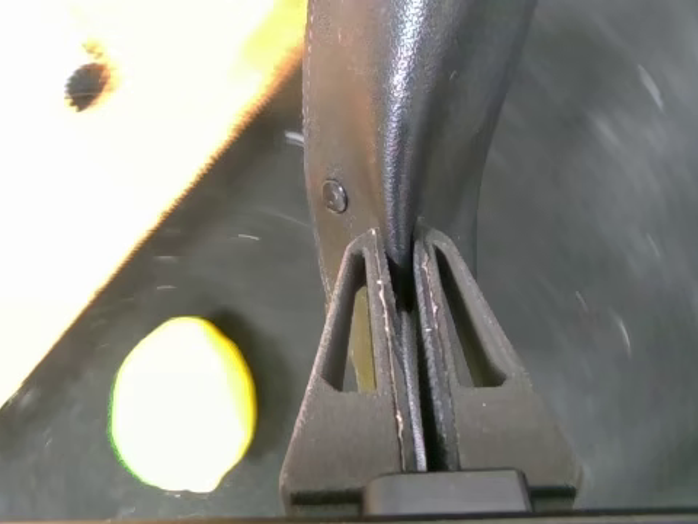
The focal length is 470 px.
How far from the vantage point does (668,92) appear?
22.9 centimetres

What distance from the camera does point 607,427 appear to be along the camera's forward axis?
0.834 feet

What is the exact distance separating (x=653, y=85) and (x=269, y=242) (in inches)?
8.47

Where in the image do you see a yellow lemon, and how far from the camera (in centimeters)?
(182, 403), 23.1 centimeters

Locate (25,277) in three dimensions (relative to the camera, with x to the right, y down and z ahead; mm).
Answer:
(-196, 9, 285)

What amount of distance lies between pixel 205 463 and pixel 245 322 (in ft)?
0.254

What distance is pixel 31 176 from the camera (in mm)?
277

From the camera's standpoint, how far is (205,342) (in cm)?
24.5

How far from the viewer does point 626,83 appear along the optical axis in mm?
231

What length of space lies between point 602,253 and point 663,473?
12.7cm

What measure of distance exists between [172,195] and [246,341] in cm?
9.4

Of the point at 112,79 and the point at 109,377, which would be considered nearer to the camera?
the point at 112,79

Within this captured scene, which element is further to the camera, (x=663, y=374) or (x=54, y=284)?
(x=54, y=284)

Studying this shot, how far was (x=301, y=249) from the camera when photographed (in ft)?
0.873

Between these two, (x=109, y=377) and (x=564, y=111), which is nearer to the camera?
(x=564, y=111)

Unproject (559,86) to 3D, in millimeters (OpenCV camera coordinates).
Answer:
(107, -89, 236)

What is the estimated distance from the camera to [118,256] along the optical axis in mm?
279

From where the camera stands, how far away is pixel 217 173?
0.876ft
